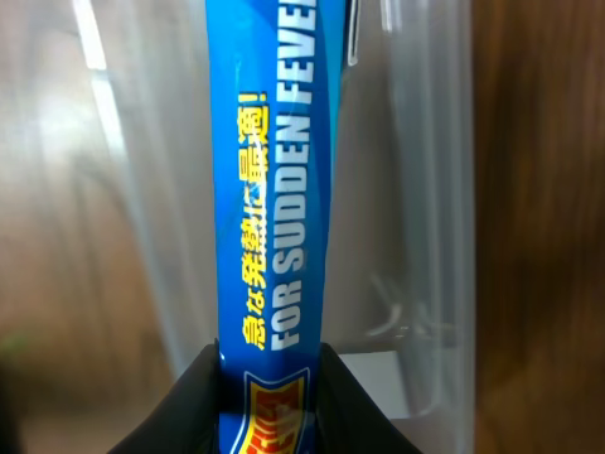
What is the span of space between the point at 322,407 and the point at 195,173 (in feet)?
0.70

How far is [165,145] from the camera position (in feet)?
0.84

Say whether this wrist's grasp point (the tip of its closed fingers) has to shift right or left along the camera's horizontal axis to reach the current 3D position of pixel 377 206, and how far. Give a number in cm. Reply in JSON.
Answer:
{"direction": "right", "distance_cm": 5.5}

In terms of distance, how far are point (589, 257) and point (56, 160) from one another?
35.0 centimetres

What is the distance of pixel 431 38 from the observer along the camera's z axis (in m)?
0.23

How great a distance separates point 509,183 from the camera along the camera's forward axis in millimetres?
254

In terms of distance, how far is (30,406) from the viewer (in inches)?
13.47

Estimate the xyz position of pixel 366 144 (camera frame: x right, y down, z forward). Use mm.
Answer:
(38, -50, 250)

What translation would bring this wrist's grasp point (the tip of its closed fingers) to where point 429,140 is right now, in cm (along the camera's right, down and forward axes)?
(8.3, -8.5, 15.3)

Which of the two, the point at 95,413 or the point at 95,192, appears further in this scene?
the point at 95,413

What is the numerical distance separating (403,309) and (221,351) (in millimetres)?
231

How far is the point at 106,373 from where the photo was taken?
1.061ft

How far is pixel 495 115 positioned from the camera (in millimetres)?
242

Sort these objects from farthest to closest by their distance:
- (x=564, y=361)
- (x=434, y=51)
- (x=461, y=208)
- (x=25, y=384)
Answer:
(x=25, y=384) → (x=564, y=361) → (x=461, y=208) → (x=434, y=51)

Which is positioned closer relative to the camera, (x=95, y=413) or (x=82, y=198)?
(x=82, y=198)

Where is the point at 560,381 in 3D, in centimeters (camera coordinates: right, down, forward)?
(17.7, 10.7, 29.7)

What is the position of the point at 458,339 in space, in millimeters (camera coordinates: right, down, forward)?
(106, 78, 292)

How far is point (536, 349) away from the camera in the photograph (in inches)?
11.43

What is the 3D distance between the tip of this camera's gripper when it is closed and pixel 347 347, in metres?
0.21

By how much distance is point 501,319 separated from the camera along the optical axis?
0.28m

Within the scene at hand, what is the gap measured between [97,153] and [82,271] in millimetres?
93

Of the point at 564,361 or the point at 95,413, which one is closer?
the point at 564,361

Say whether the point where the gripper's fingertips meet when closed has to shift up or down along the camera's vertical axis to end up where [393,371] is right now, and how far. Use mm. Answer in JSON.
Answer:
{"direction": "down", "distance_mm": 70}

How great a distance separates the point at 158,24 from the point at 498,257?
254 millimetres

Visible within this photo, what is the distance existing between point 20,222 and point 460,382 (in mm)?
341

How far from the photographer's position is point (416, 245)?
27.0 cm

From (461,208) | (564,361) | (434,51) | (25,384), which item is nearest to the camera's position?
(434,51)
